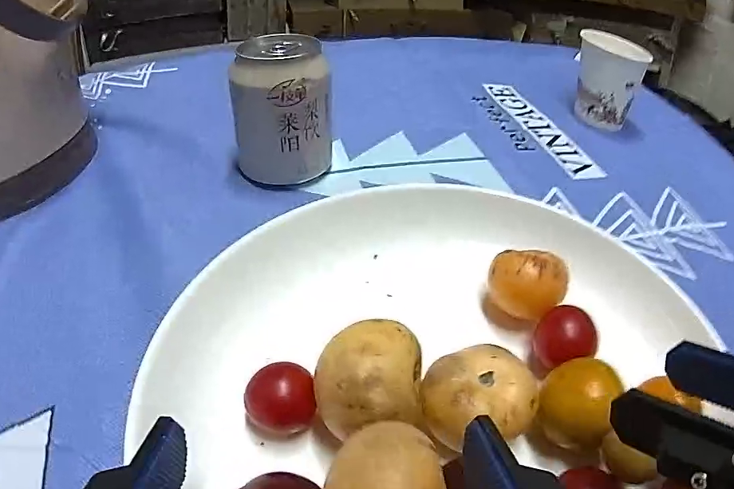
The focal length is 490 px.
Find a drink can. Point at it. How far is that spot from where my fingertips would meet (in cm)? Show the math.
Where the fingertips would meet: at (325, 425), depth ~ 13.1 cm
Drink can: at (281, 114), depth ~ 27.7 cm
Ahead = object depth - fingertip depth = 27.7 - 13.1 = 14.6 cm
Right of the fingertips ~ -2.6 cm
Down from the fingertips ~ -14.4 cm
Total distance = sqrt(ahead**2 + right**2 + down**2) = sqrt(14.6**2 + (-2.6)**2 + (-14.4)**2) = 20.7 cm
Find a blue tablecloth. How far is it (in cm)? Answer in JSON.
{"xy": [5, 329], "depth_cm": 23.2}
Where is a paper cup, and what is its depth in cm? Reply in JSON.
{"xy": [612, 90], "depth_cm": 36.1}
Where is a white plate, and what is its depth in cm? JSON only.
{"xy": [245, 313], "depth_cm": 21.4}
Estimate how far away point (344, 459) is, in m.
0.13
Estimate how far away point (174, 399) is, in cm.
17.5
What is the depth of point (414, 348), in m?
0.17
